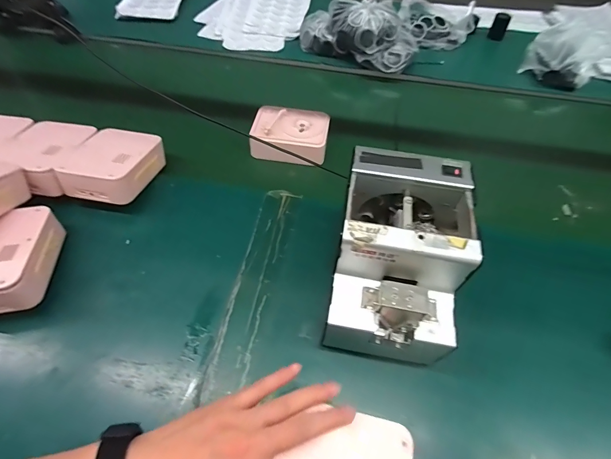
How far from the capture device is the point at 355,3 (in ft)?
2.38

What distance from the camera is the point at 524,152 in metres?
0.63

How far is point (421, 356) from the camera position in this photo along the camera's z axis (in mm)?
386

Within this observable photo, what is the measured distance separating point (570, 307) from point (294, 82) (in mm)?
693

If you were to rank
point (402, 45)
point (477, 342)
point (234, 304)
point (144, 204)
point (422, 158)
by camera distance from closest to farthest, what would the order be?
1. point (422, 158)
2. point (234, 304)
3. point (144, 204)
4. point (477, 342)
5. point (402, 45)

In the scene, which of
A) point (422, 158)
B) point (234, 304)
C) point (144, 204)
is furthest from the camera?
point (144, 204)

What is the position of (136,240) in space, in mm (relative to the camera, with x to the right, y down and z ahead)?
(-231, 14, 464)

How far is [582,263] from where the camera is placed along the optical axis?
19.02 inches

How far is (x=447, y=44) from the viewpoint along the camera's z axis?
0.83 meters

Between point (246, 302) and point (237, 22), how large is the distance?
29.57 inches

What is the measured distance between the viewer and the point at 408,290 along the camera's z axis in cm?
32.0

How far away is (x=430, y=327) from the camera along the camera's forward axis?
0.33 m

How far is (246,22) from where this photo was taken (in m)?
0.85

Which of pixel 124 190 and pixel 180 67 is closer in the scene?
pixel 124 190

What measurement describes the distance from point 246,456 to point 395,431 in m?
0.14

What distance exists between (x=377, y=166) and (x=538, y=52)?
644 millimetres

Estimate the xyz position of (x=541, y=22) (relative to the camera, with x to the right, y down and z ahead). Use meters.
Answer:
(0.676, -0.593, 0.976)

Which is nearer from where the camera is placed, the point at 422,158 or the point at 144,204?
the point at 422,158

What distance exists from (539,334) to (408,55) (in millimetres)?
589

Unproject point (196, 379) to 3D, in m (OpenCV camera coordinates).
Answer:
(-0.119, 0.164, 0.372)

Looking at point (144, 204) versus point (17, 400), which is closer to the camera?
point (17, 400)

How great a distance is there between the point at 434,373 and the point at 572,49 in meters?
0.77

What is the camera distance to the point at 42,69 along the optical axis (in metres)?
0.79
